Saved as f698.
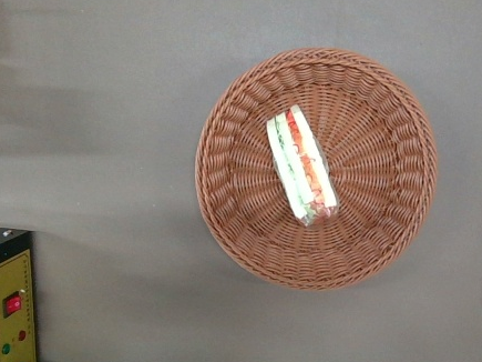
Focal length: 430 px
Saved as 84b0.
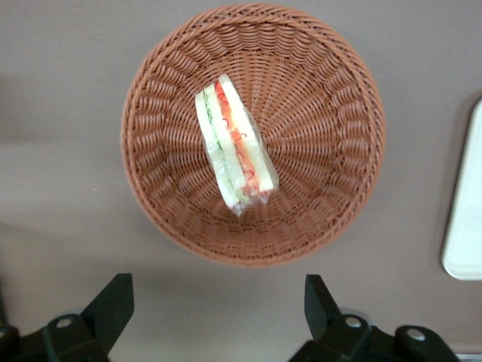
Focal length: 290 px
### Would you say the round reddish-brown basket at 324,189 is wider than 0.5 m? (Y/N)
N

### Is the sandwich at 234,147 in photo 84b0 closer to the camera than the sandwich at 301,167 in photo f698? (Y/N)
Y

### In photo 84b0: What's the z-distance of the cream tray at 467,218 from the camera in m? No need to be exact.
0.40 m

